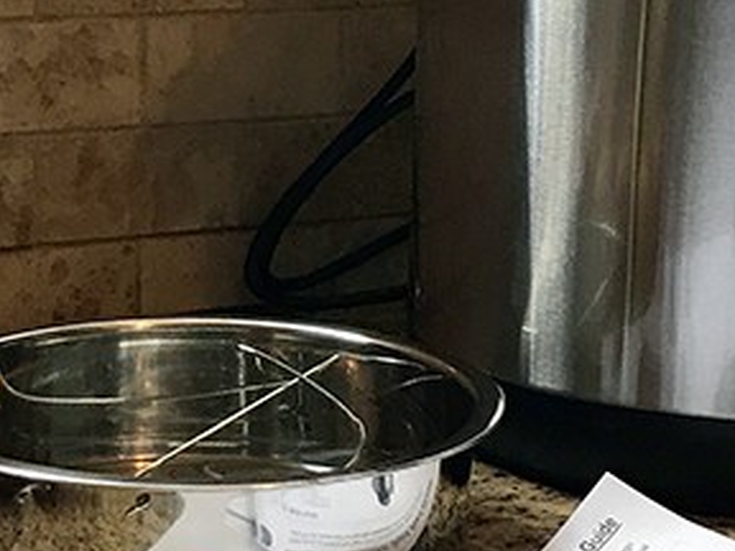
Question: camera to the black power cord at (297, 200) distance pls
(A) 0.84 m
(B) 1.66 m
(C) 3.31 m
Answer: B

